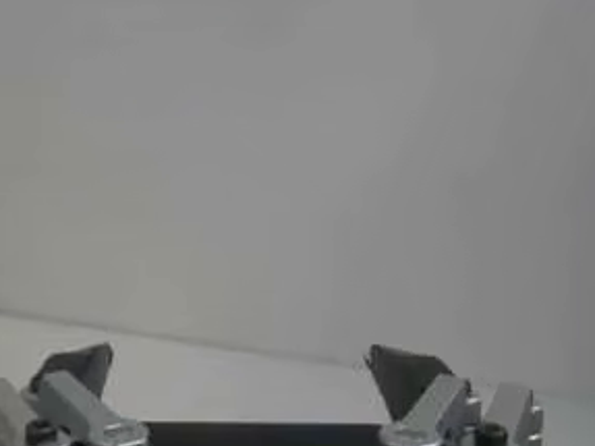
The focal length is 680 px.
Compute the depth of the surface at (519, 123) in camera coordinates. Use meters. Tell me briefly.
In this image, the depth of the surface at (519, 123) is roughly 0.550 m.

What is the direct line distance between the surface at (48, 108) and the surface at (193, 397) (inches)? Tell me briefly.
The surface at (48, 108) and the surface at (193, 397) sit about 11.5 in from each other.

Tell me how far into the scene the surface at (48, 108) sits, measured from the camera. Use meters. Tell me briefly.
The range from the camera to the surface at (48, 108) is 0.603 m.

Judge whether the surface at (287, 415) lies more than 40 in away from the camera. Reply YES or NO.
NO

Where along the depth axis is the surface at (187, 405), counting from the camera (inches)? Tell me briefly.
The surface at (187, 405) is at a depth of 20.2 in.

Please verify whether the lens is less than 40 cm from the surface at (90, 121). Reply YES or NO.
NO

